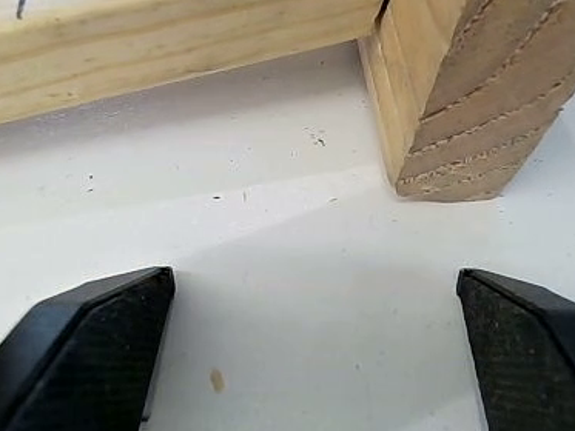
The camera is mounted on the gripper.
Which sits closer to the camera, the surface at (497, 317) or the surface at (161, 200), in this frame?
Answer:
surface at (497, 317)
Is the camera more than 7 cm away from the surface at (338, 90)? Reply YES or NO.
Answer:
YES
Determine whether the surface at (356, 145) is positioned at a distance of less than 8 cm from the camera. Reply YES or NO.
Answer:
NO
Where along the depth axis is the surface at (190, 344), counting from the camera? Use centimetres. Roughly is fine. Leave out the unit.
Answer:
10
